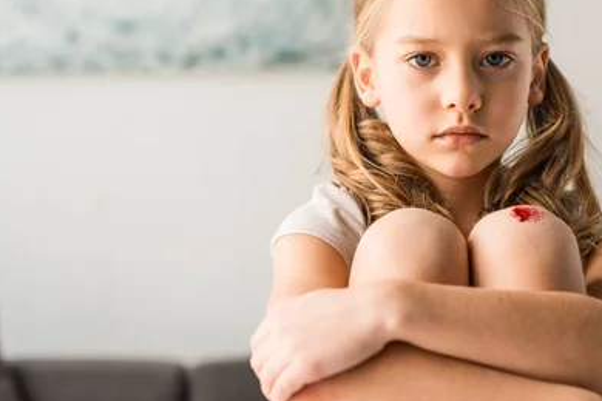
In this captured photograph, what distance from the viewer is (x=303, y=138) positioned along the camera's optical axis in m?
3.82

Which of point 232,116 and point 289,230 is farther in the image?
point 232,116

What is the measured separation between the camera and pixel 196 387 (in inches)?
134

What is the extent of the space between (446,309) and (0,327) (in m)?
2.77

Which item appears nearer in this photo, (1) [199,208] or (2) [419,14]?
(2) [419,14]

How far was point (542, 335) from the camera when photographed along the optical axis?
4.32ft

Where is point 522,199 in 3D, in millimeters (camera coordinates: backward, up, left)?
(-1637, 1, -277)

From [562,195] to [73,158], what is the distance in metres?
2.38

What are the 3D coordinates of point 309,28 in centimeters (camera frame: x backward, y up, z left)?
(-382, 50, -2)

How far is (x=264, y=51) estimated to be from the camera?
12.5 ft

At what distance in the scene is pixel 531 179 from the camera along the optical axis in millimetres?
1658

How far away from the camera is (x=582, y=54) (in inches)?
150

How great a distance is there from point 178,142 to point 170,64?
0.23 m

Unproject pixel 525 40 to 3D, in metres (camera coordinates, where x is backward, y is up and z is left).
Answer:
(-1.52, 0.18, -0.26)

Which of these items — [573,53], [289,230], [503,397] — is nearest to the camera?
[503,397]

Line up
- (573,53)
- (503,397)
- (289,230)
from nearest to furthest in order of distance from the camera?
(503,397), (289,230), (573,53)

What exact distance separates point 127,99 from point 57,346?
0.75 meters

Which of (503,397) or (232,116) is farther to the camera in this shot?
(232,116)

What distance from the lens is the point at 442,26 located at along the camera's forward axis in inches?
58.2

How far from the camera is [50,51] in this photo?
12.6 feet

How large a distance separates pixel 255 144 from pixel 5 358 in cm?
93

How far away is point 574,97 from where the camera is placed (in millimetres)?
1701

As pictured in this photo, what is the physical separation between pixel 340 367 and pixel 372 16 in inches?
18.4
